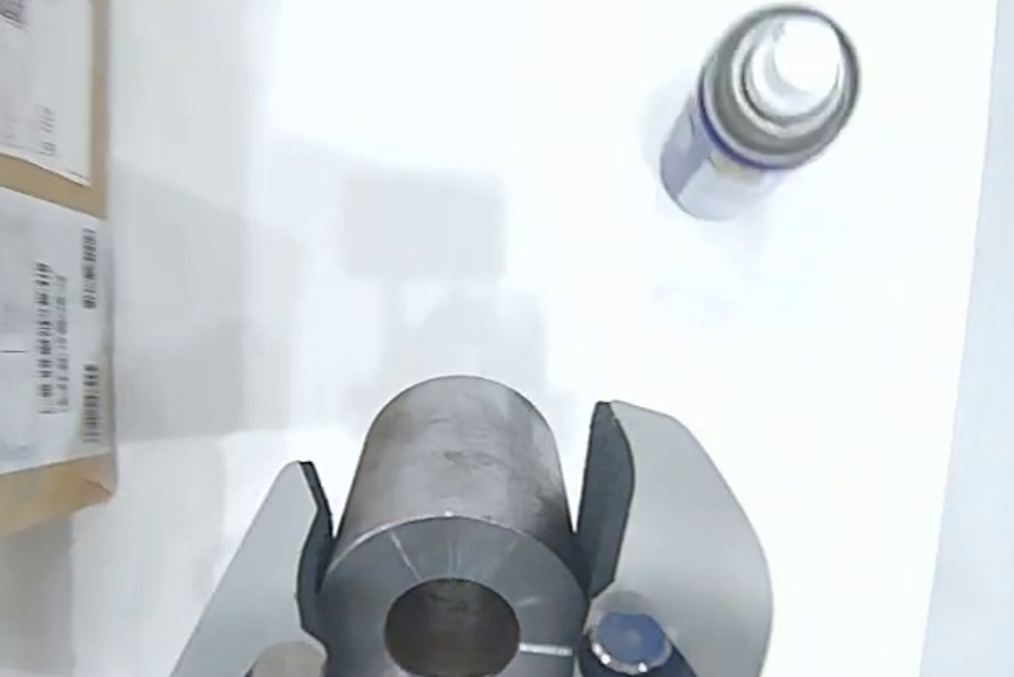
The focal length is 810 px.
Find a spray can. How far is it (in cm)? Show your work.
Location: (774, 96)
Edges: (698, 78), (819, 153)
Apparent size = sqrt((819 - 698)^2 + (153 - 78)^2) = 142 px
Real size ≈ 4.0 cm
Depth = focal length * real size / apparent size = 810 * 4.0 / 142 = 22.8 cm
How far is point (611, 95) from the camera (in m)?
0.314
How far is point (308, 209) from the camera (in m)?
0.331
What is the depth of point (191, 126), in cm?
33.1
